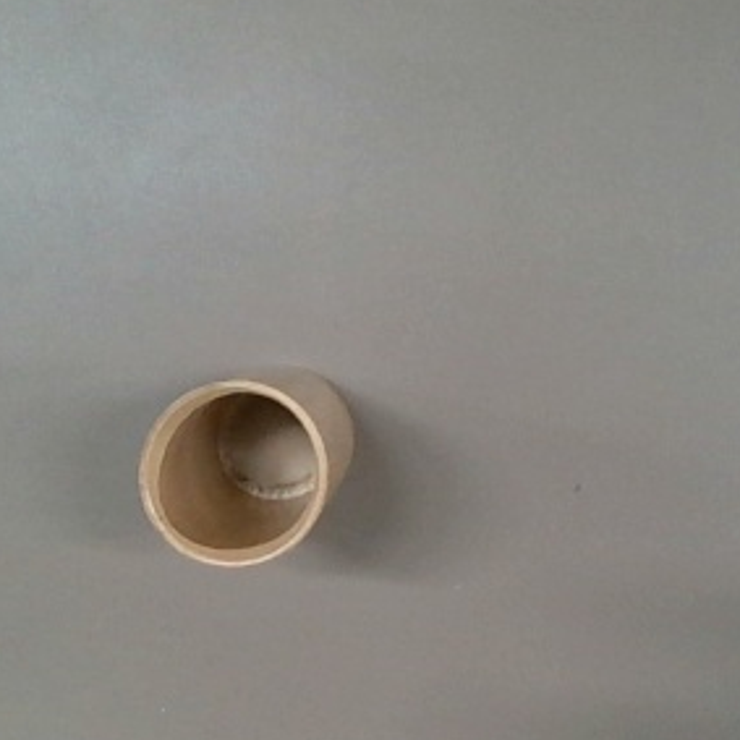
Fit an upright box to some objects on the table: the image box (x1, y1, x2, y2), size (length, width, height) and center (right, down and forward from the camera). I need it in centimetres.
1. beige cup: [139, 369, 353, 567], [8.6, 8.0, 12.6], [-5.1, 4.2, 49.2] cm

